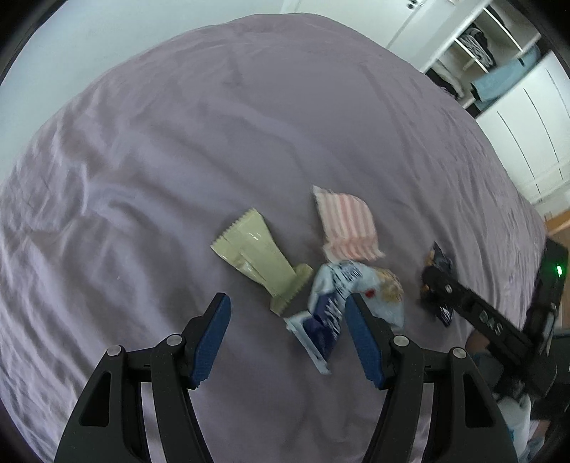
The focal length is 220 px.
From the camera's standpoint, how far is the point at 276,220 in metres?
0.134

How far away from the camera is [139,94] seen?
0.133 m

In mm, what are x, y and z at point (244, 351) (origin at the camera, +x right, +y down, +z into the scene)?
(-22, 60, 106)

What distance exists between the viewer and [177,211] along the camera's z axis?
117 mm

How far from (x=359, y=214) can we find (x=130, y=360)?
164 mm

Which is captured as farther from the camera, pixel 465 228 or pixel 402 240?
pixel 465 228

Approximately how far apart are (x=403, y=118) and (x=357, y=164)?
17.8 centimetres

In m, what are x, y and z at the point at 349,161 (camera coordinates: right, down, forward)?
(0.054, -0.067, 0.173)

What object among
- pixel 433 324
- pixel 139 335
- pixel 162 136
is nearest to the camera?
pixel 139 335

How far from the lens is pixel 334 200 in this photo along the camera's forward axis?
153 mm

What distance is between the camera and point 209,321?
3.37 inches

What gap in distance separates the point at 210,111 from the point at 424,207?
0.726ft

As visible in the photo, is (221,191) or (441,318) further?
(441,318)

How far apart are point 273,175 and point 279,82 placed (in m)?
0.129

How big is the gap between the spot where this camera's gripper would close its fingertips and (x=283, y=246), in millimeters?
31

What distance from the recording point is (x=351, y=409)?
0.368 feet

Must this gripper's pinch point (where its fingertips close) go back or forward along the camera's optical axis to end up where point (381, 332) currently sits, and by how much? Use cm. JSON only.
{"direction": "back", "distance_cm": 5.2}

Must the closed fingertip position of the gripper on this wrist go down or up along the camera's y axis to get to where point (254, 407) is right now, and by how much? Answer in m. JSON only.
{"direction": "down", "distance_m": 0.059}

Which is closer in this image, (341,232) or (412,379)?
(412,379)

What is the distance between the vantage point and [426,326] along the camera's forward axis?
0.154 metres

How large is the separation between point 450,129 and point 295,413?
0.576 meters

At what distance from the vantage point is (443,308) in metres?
0.158

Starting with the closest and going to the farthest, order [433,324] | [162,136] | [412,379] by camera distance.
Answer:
[412,379] → [162,136] → [433,324]

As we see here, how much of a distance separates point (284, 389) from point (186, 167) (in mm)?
148

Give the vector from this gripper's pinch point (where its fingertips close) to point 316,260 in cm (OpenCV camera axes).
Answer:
(1.9, -2.2, 0.6)

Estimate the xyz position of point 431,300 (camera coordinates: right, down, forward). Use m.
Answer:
(0.131, 0.055, 0.161)

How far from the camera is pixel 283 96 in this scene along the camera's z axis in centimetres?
17.8
